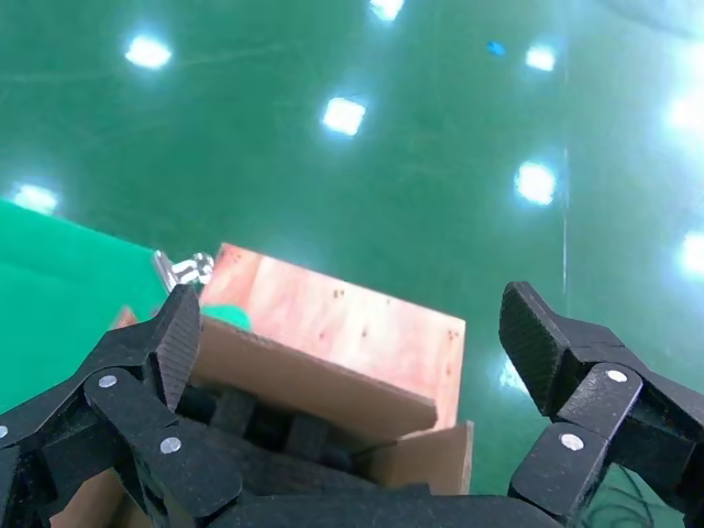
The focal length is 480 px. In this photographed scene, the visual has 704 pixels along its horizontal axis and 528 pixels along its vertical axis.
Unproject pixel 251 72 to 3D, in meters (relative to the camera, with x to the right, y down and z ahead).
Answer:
(-0.151, -0.286, 0.707)

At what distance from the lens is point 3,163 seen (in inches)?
22.19

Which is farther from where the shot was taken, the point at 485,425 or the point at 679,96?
the point at 679,96

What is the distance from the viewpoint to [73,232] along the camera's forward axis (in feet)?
1.73

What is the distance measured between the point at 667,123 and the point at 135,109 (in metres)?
0.88

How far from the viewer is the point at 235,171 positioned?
0.63 metres

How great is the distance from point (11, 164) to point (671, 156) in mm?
997

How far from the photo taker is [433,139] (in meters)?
0.73

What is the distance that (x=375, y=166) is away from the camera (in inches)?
27.13

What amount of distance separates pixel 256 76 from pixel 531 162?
0.44 meters

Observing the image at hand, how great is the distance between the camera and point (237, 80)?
69.4 centimetres

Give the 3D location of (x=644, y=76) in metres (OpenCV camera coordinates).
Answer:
(0.529, -0.341, 0.906)

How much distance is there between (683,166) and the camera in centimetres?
83.5

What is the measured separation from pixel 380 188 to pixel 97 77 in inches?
16.62

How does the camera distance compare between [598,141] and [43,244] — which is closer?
[43,244]

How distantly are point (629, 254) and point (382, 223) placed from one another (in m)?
0.38

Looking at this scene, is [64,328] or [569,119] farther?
[569,119]

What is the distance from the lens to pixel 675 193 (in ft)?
2.65

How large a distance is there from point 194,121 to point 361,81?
0.27m

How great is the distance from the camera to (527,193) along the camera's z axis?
2.413 ft

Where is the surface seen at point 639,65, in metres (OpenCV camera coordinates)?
(0.527, -0.366, 0.917)
